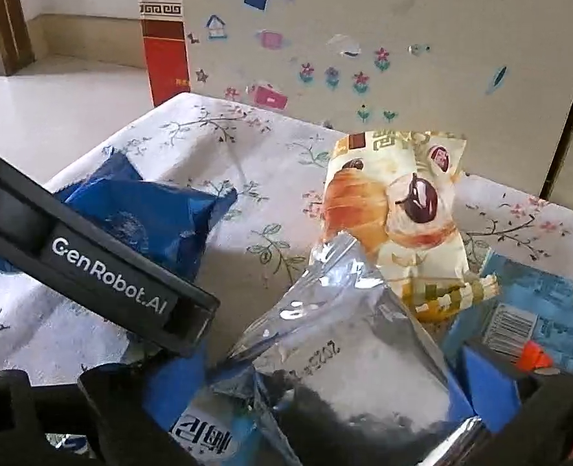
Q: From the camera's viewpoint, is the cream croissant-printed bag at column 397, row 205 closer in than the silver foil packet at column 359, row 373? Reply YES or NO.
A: NO
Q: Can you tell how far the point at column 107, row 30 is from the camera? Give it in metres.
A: 1.030
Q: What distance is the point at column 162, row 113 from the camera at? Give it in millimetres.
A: 340
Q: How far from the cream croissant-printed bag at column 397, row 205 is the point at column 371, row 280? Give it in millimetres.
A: 57
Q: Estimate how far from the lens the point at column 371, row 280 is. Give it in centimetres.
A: 13.9
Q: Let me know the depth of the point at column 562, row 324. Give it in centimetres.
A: 17.5
